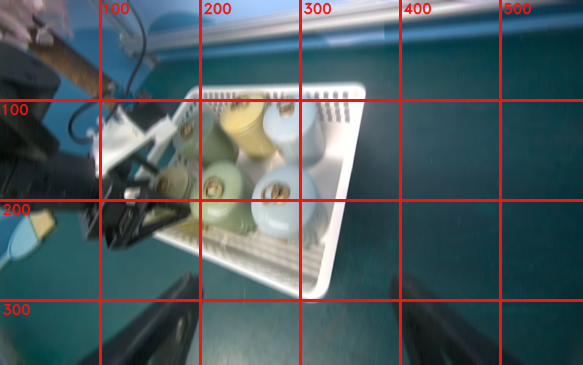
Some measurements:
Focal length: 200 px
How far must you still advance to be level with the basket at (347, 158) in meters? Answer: 0.167 m.
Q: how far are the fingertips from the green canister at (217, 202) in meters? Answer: 0.190 m.
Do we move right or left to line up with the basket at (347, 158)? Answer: Right.
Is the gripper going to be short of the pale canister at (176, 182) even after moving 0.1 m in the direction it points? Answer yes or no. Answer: Yes.
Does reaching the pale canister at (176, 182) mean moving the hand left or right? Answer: Left.
